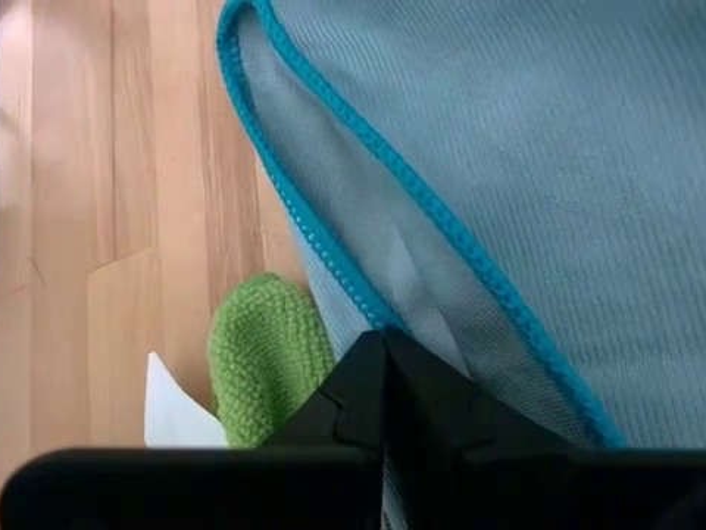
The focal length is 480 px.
Measured from the camera, the point at (533, 31) is 3.8 inches away.
A straight line from the point at (0, 239) to the bright green towel at (266, 346) would be 4.5 inches long.
Depth-wise, of the point at (318, 96) and the point at (0, 239), the nearer is the point at (318, 96).
